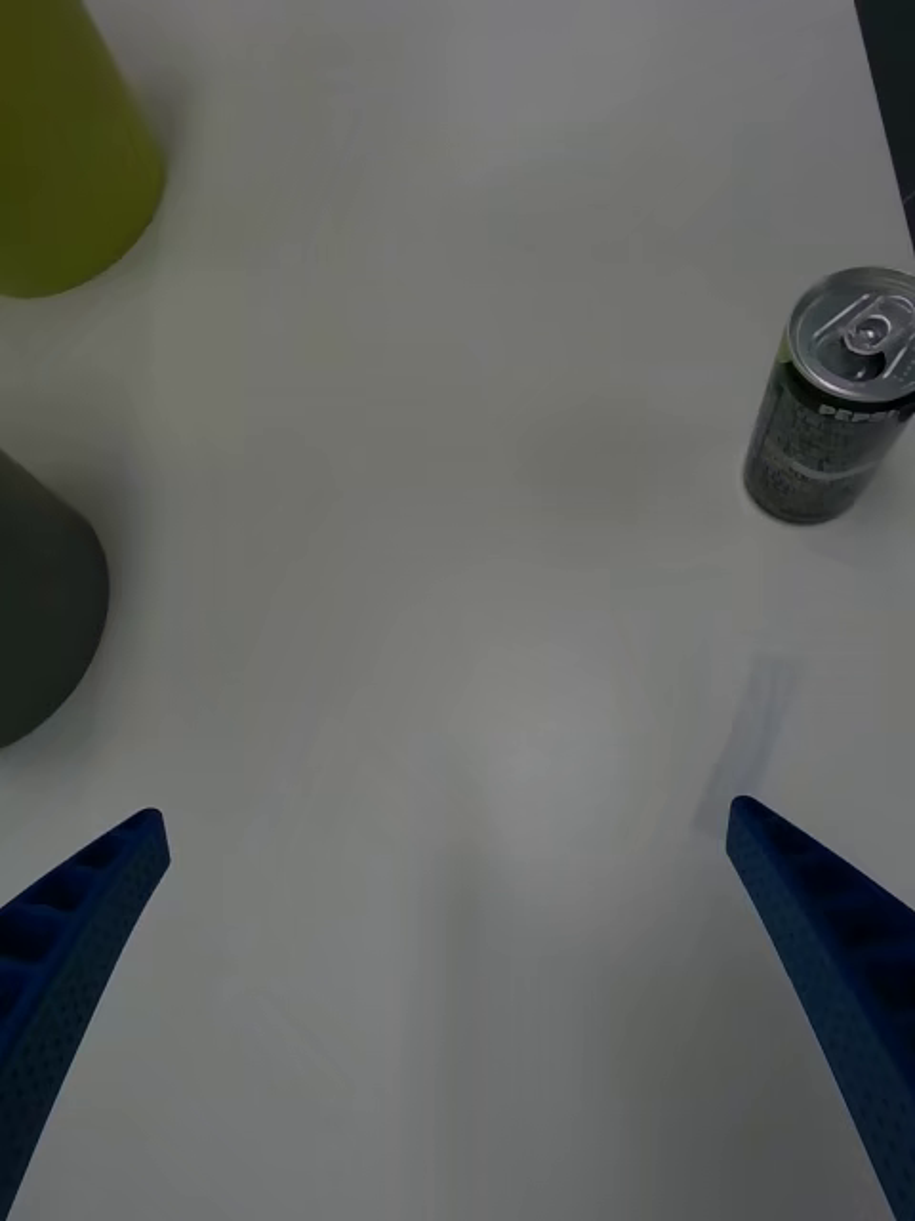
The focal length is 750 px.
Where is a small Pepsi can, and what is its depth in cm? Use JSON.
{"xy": [832, 397], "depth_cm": 24.9}
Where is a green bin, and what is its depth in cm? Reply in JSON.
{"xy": [63, 159], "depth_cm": 41.8}
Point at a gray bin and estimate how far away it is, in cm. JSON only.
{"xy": [39, 594], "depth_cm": 34.7}
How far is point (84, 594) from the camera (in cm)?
38.1
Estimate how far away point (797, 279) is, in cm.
37.2
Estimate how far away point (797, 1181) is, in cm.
26.3
